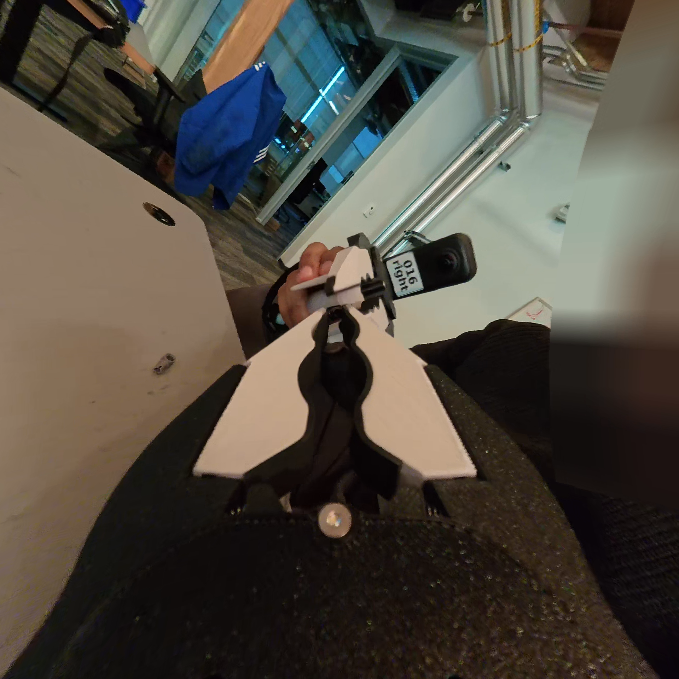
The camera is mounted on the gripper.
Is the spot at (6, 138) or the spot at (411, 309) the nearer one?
spot at (6, 138)

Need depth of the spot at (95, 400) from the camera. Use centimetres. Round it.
15

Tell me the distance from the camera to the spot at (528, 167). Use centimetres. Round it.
249

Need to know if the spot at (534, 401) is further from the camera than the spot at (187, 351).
yes

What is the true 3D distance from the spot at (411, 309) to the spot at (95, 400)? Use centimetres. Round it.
274

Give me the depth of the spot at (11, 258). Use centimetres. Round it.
16

